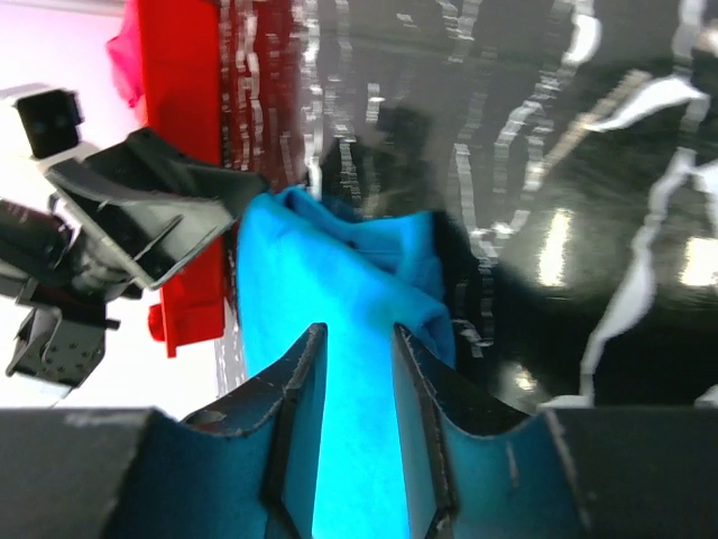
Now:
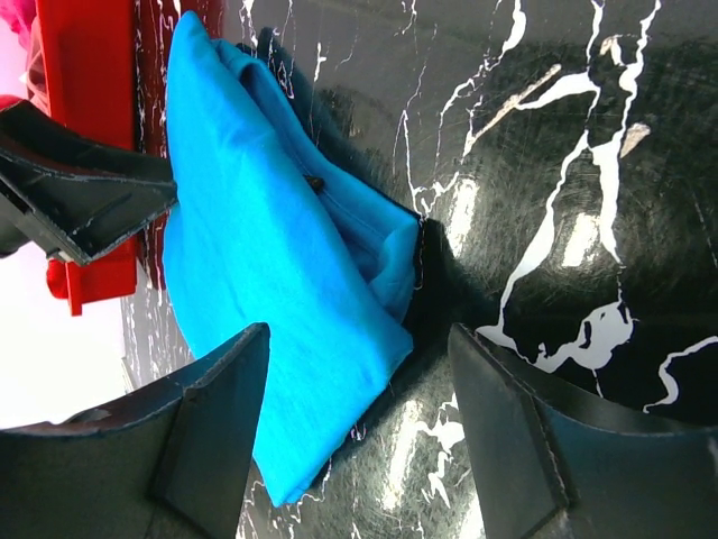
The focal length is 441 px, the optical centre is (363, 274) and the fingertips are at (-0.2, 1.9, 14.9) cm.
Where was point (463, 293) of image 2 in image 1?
[541, 352]
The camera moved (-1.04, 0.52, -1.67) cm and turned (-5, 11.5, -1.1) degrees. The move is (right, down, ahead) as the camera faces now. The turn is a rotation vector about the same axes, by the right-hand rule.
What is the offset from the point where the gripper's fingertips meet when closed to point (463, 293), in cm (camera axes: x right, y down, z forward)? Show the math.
In image 1: (541, 352)
Lens distortion: small
Corrected for the turn = (541, 352) rotated by (5, -11.5, 1.1) degrees = (442, 312)
Parallax in x = 442 - 463 = -21 px
Pixels from centre = 442 - 363 = 79 px
Depth = (focal length * move right - pixels from centre * move ahead) / parallax = (441 * (-1.04) - 79 * (-1.67)) / (-21) = (-458.64 - (-131.93)) / (-21) = -326.71 / (-21) = 15.6 cm
Right of the camera = (x - centre x) * depth / focal length = (463 - 363) * 15.6 / 441 = 3.5 cm
Down from the camera = (y - centre y) * depth / focal length = (293 - 274) * 15.6 / 441 = 0.7 cm
From the fingertips = (right, down, depth) - fingertips = (3.5, 0.7, 15.6) - (-0.2, 1.9, 14.9) = (3.7, -1.2, 0.7) cm
Between the fingers? maybe
